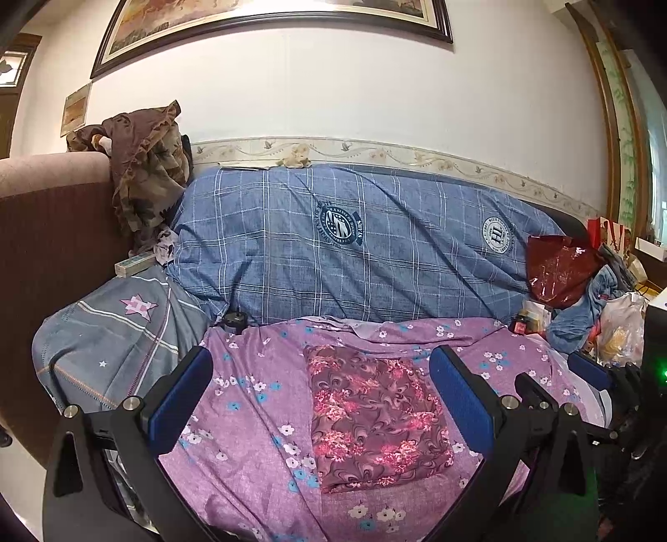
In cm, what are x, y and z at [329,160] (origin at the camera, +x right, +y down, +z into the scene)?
(3.1, -42.3, 90.4)

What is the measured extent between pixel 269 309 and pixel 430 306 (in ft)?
1.490

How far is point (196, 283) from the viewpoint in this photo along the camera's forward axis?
26.22 inches

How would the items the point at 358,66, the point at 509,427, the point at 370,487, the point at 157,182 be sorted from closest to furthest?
1. the point at 509,427
2. the point at 370,487
3. the point at 157,182
4. the point at 358,66

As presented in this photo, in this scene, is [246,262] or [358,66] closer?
[246,262]

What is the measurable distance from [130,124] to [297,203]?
58.1 centimetres

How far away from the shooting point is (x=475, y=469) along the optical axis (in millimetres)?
269

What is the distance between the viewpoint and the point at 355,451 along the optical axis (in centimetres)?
30.0

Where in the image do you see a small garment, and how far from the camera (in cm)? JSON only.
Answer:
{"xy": [374, 417], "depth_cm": 34.7}

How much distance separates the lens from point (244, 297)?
27.05 inches

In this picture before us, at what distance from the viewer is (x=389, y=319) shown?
2.288ft

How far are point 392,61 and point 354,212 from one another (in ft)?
2.474

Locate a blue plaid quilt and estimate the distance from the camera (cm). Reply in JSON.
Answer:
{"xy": [333, 249], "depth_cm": 69.4}

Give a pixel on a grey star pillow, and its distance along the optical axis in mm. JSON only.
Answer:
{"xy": [116, 334], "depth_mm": 390}

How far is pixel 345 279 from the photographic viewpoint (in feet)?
2.276

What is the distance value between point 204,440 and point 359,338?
16.94 inches

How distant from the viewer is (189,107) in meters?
0.819

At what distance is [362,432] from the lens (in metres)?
0.333

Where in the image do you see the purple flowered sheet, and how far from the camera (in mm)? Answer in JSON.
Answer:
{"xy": [250, 417], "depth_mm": 376}

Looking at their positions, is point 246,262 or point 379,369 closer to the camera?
point 379,369

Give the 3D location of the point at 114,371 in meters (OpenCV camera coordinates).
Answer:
(-0.368, 0.175, 0.324)
